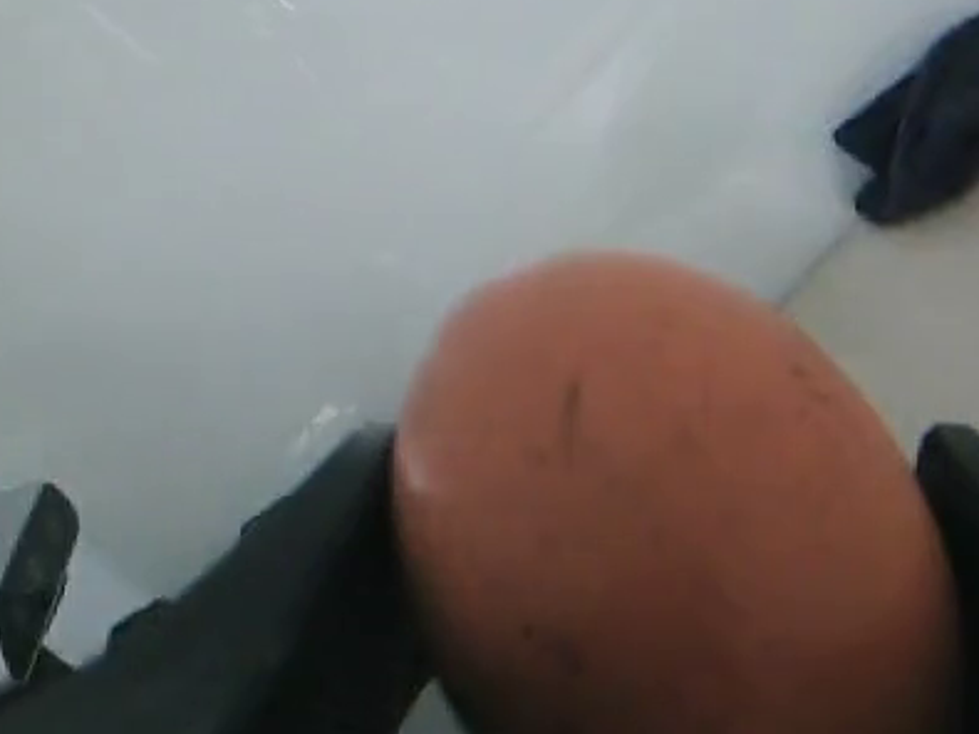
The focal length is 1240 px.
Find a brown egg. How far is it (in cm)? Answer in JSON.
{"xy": [662, 695], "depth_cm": 9.2}
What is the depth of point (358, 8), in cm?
69.2
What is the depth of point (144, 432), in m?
0.75
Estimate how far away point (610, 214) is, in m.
0.76
